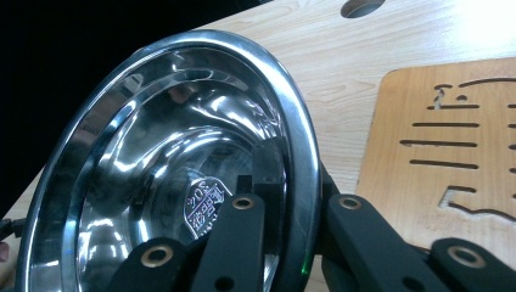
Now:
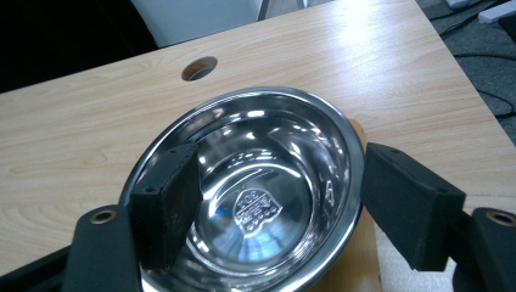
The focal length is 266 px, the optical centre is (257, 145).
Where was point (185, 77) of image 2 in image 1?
[343, 14]
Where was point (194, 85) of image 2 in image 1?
[361, 22]
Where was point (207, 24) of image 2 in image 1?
out of view
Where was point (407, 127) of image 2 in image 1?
out of view
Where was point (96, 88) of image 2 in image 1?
[243, 32]
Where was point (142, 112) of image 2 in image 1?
[303, 52]
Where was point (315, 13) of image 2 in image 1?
out of view
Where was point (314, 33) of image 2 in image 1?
out of view
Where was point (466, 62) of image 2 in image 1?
out of view
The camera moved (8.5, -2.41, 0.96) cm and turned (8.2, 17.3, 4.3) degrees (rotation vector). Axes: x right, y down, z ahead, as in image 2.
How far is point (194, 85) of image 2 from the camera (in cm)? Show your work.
In image 1: (361, 22)
Lens distortion: small
With the camera's turn undone = (361, 22) rotated by (-8.2, -17.3, -4.3) degrees = (266, 68)
Parallax in x = 266 - 194 = 72 px
Pixels from centre = 266 - 257 = 9 px
Depth = (focal length · move right - pixels from centre · move ahead) / parallax = (266 · 8.5 - 9 · 0.96) / 72 = (2261 - 8.64) / 72 = 2252.36 / 72 = 31.3 cm
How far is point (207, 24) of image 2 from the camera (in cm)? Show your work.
In image 1: out of view, so can't triangulate
Depth by eye ≈ 163.0 cm
